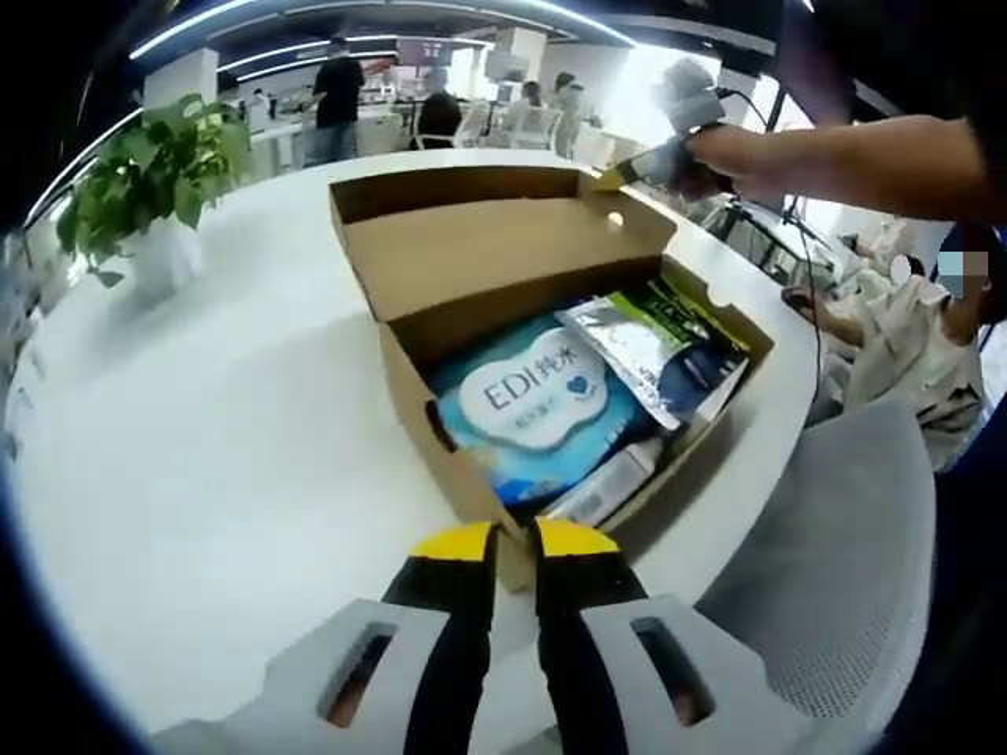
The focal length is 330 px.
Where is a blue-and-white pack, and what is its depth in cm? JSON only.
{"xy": [537, 405], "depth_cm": 21.9}
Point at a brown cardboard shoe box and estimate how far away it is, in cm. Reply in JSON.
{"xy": [463, 252], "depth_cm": 23.4}
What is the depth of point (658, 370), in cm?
22.1
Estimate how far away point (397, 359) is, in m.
0.16
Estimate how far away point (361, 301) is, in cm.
32.3
